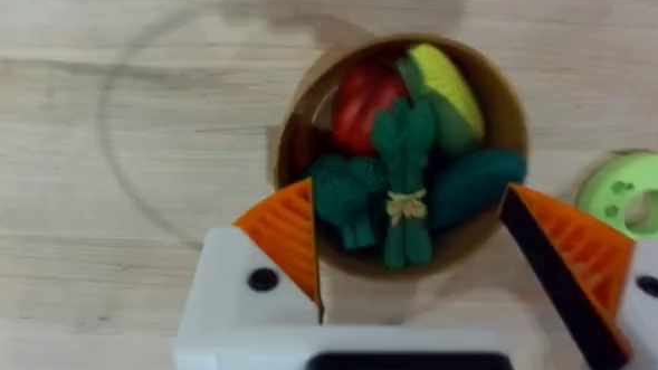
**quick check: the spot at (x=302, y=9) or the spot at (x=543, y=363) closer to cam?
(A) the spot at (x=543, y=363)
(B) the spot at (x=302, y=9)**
B

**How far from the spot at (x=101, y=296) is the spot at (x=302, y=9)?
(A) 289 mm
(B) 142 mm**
A

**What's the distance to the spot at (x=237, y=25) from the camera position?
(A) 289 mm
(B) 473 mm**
A

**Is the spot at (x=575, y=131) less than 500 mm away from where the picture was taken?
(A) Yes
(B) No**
A

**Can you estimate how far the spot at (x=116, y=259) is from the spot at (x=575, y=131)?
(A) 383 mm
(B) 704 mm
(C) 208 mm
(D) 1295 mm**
A

